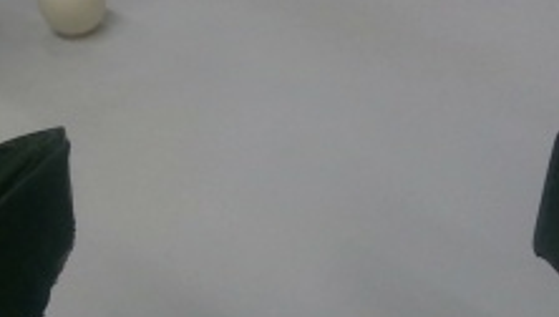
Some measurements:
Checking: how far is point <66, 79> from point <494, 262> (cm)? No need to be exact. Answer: Estimated: 23 cm.
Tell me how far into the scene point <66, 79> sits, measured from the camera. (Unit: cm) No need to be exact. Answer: Roughly 29 cm from the viewpoint.
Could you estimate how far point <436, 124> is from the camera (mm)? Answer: The depth is 264 mm.
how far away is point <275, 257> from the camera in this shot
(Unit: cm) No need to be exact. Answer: It's about 21 cm away.
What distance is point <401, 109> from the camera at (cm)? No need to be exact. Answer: Point <401, 109> sits about 27 cm away.
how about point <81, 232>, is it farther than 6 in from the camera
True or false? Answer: True.
